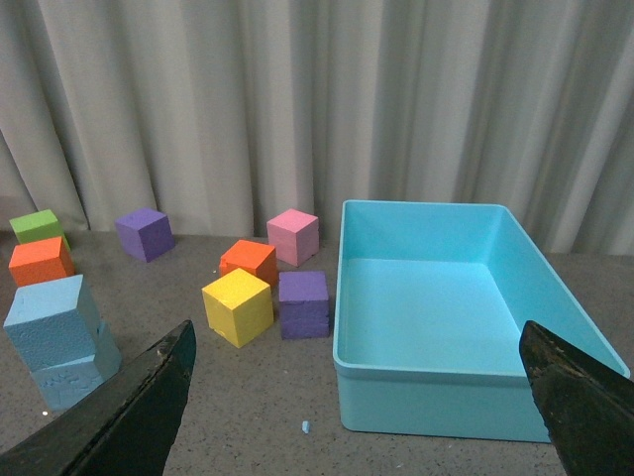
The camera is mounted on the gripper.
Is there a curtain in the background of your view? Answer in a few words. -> Yes, there is.
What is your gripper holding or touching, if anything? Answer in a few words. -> Nothing, it's empty.
Which gripper-frame move puts the fingers right at the turquoise bin at pixel (436, 398) (inches)? Answer in JSON. Count right and up and forward as positive. -> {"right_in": 3.6, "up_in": -8.3, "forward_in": 5.8}
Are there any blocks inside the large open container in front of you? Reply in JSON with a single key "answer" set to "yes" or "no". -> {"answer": "no"}
